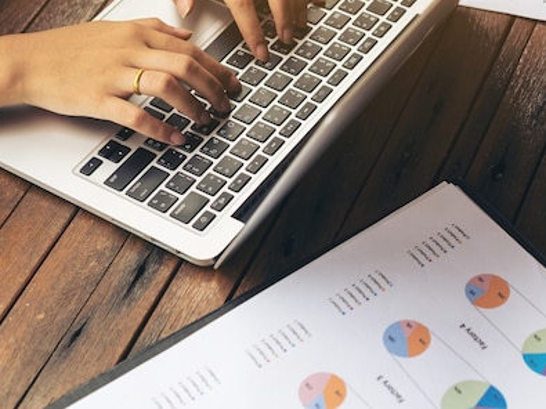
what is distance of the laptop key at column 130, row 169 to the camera 107 cm.
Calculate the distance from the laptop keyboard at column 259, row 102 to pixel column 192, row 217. 11 cm.
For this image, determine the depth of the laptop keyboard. 110 cm.
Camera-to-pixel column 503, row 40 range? 118 cm.
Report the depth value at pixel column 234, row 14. 114 cm.
